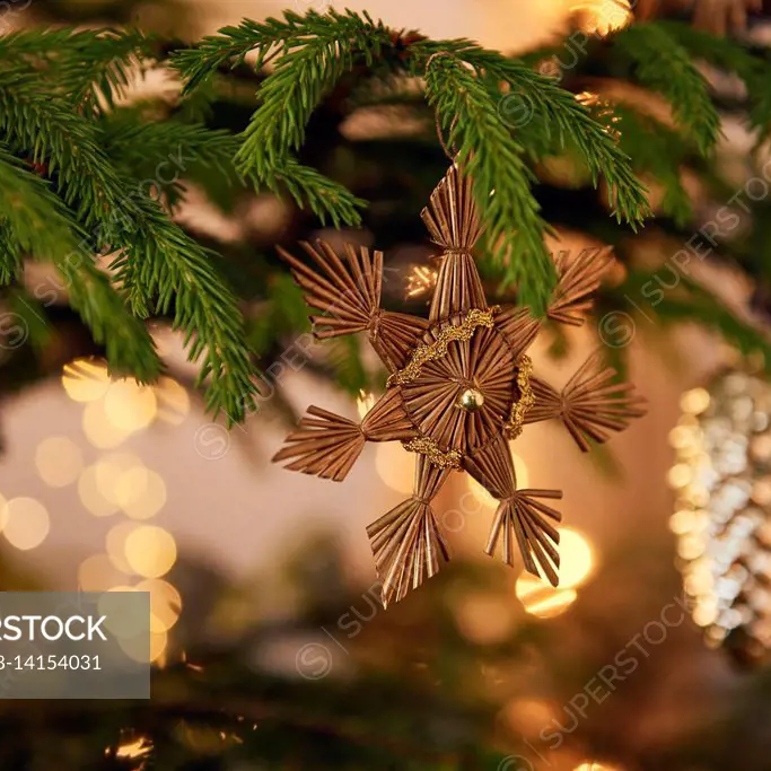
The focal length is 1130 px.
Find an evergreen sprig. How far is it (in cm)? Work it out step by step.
Pixel: (494, 176)
Opposite edges: (444, 55), (548, 303)
Apparent size = √((548 - 444)² + (303 - 55)²) = 269 px
True size ≈ 6.2 cm
Depth = focal length · true size / apparent size = 1130 · 6.2 / 269 = 26.0 cm
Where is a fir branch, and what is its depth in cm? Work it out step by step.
Pixel: (140, 253)
Opposite edges: (12, 85), (244, 401)
Apparent size = √((244 - 12)² + (401 - 85)²) = 392 px
True size ≈ 9.6 cm
Depth = focal length · true size / apparent size = 1130 · 9.6 / 392 = 27.7 cm
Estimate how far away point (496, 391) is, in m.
0.310
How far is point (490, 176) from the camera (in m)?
0.259
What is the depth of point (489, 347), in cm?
30.8
